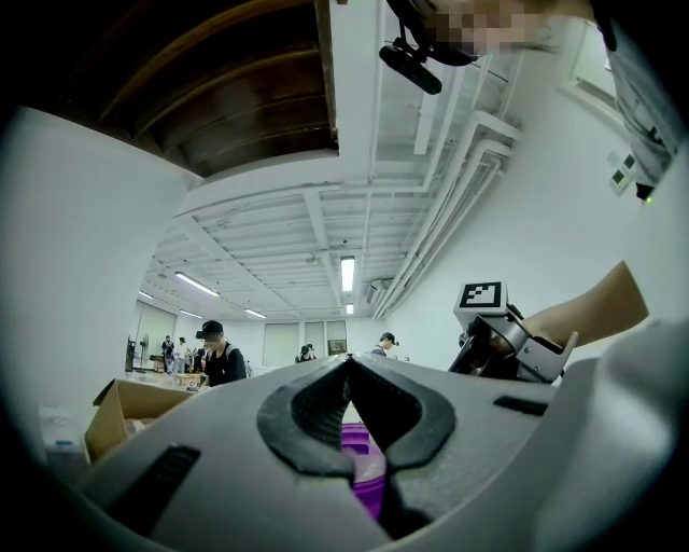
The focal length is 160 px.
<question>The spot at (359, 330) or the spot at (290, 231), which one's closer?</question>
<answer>The spot at (290, 231) sits closer.</answer>
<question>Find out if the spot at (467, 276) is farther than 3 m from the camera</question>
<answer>no</answer>
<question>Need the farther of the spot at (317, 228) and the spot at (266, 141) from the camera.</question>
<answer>I think the spot at (317, 228).</answer>
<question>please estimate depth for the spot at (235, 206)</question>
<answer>1.59 m or so.</answer>
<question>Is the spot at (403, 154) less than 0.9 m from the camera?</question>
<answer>no</answer>
